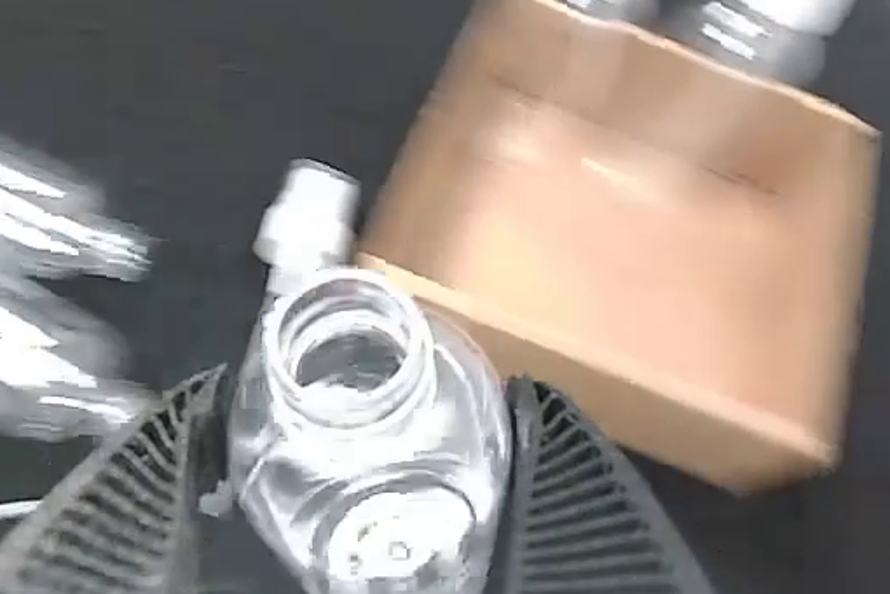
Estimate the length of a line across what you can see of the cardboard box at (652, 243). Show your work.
Real span ≈ 19.5 cm
Opposite edges: (406, 141), (858, 328)
Span in the image = √((858 - 406)² + (328 - 141)²) = 489 px
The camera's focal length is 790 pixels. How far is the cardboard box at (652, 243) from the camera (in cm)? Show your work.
Depth = focal length · real span / span in the image = 790 · 19.5 / 489 = 31.5 cm
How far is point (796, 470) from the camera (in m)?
0.26
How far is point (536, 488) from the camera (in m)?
0.10
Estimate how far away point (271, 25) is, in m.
0.35
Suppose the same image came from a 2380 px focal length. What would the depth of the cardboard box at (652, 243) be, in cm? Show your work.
Depth = focal length · real span / span in the image = 2380 · 19.5 / 489 = 94.9 cm
